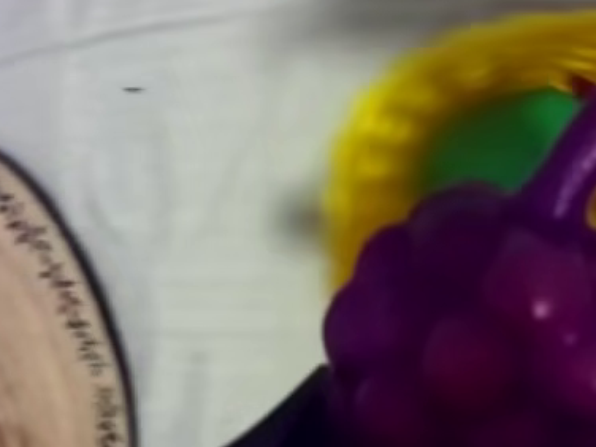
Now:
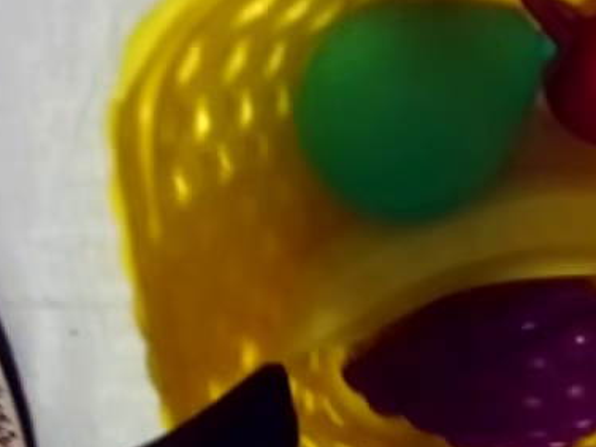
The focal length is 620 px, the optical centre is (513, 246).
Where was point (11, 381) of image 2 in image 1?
[128, 403]
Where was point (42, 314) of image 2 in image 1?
[168, 342]
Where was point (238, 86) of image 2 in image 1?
[392, 146]
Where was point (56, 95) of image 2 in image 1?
[205, 159]
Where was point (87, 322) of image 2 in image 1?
[212, 350]
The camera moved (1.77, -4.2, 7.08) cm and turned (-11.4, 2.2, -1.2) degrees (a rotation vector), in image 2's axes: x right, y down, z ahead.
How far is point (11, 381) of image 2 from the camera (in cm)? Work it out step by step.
In image 1: (128, 403)
Lens distortion: too large to triangulate
Depth by eye ≈ 22.9 cm
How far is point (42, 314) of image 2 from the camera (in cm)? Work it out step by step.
In image 1: (168, 342)
Lens distortion: too large to triangulate
Depth by eye ≈ 22.5 cm
